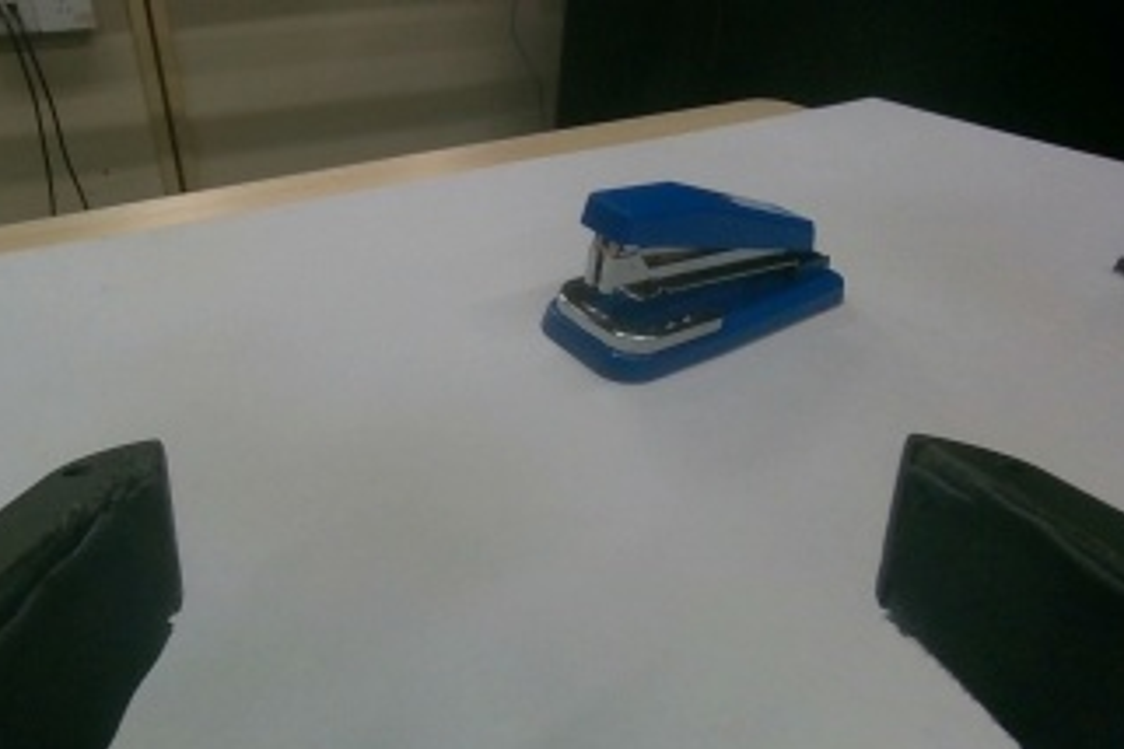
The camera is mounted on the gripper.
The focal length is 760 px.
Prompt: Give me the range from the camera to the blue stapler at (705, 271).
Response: 29.8 cm

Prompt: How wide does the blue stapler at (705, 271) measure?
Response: 6.7 cm

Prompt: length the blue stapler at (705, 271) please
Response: 11.1 cm

